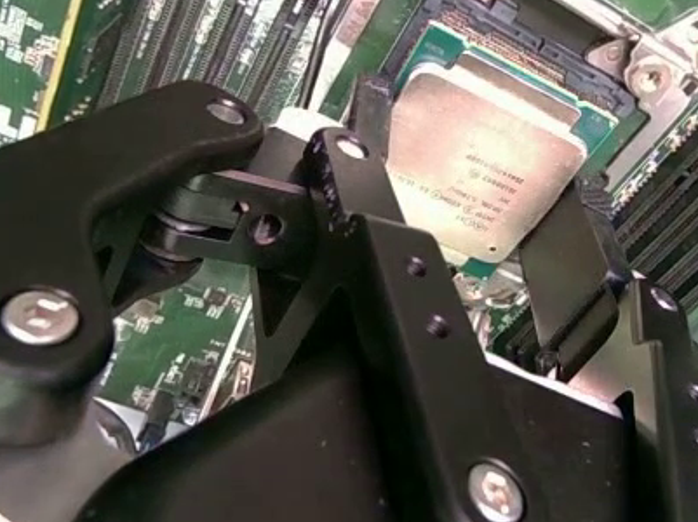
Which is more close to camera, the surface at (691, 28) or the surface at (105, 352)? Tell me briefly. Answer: The surface at (105, 352), it seems.
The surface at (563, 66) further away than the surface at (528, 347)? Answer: No
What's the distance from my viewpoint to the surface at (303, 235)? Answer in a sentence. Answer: Its depth is about 11.0 cm.
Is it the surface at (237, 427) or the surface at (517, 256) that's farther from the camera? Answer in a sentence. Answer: The surface at (517, 256) is deeper.
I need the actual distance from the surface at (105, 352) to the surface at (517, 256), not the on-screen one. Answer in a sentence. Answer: It's about 12.4 cm.
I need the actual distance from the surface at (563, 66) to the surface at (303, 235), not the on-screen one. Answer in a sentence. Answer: My estimate is 6.8 cm.
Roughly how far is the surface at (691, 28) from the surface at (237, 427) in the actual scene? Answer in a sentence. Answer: I get 12.2 cm.
